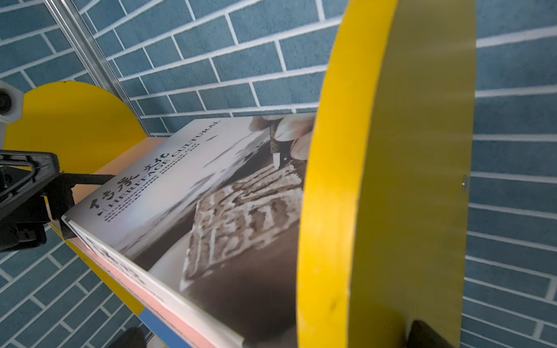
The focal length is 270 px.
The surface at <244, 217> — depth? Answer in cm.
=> ~15.2 centimeters
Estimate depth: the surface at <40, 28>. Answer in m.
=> ~0.503 meters
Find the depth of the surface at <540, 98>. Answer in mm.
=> ~234 millimeters
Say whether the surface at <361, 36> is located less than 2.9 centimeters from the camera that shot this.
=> no
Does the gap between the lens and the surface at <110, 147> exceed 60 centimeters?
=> no
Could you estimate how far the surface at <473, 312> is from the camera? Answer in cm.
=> ~40.6 centimeters
